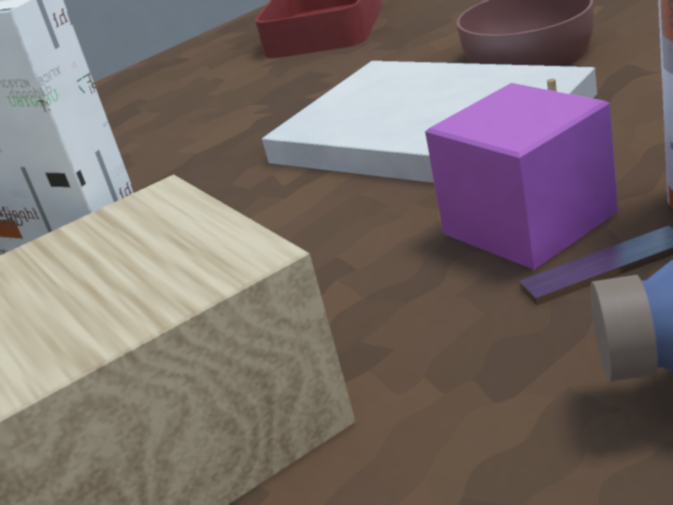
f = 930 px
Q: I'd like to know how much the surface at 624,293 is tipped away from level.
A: 11 degrees
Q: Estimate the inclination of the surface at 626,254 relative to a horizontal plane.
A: 0 degrees
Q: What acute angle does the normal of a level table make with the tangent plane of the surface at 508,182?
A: 0 degrees
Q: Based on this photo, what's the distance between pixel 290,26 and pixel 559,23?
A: 213 millimetres
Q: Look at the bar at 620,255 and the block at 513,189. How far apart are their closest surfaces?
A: 6 millimetres
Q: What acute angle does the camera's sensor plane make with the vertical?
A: 30 degrees
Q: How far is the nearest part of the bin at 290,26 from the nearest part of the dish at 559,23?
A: 100 millimetres
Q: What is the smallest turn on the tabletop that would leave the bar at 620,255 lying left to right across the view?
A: 17 degrees
